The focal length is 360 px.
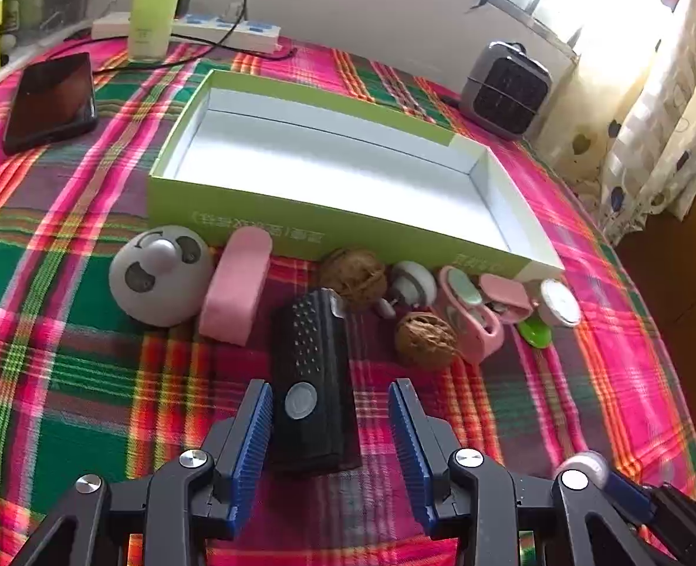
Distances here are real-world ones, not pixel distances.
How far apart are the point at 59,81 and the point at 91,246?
0.205 meters

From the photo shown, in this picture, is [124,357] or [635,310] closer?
[124,357]

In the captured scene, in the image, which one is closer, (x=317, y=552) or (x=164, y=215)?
(x=317, y=552)

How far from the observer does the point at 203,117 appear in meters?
0.230

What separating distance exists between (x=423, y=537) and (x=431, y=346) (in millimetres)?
79

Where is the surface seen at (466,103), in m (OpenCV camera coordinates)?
(0.169, -0.254, 0.448)

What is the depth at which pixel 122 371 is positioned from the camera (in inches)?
4.44

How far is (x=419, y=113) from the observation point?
391 mm

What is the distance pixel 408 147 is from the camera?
0.289m

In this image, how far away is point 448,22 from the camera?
0.529 metres

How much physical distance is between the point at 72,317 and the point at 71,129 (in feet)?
0.494

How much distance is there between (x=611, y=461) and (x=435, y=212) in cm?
21.5

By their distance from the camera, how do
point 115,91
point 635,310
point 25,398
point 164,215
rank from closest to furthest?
point 25,398, point 164,215, point 115,91, point 635,310

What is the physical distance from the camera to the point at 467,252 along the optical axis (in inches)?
7.20

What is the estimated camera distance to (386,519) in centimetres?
11.3

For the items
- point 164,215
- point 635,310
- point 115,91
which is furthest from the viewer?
point 635,310

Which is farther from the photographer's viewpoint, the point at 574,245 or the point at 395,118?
the point at 574,245

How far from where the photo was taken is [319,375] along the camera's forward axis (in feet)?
0.354

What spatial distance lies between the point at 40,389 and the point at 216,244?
10.2cm

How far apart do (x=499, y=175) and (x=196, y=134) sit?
0.236 metres

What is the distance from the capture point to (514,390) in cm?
17.6

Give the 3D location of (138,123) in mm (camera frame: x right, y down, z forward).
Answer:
(-146, -115, 206)

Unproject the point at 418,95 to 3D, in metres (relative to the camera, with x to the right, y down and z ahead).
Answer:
(0.101, -0.263, 0.455)
